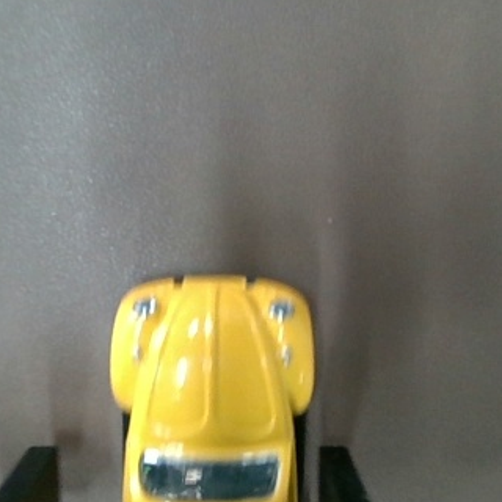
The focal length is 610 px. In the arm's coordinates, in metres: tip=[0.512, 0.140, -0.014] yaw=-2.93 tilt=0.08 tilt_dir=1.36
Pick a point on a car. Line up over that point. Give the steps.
Car: pixel (214, 454)
Spot straight below the gripper: (187, 470)
Offset right in the image: about 0.010 m
Offset up in the image: about 0.026 m
Image right, in the arm's axes = (cos(yaw), sin(yaw)) = (cos(-2.93), sin(-2.93)) = (-0.978, -0.210)
Image up, in the arm's axes = (-sin(yaw), cos(yaw)) = (0.210, -0.978)
Move = offset right * image right + offset up * image up = 0.010 * (-0.978, -0.210) + 0.026 * (0.210, -0.978) = (-0.004, -0.028) m
New position = tip + move = (0.512, 0.140) + (-0.004, -0.028) = (0.508, 0.112) m
Distance to move = sqrt((-0.004)^2 + (-0.028)^2) = 0.028 m
Lined up already (within 0.02 m)? 0.028 >= 0.02, so no
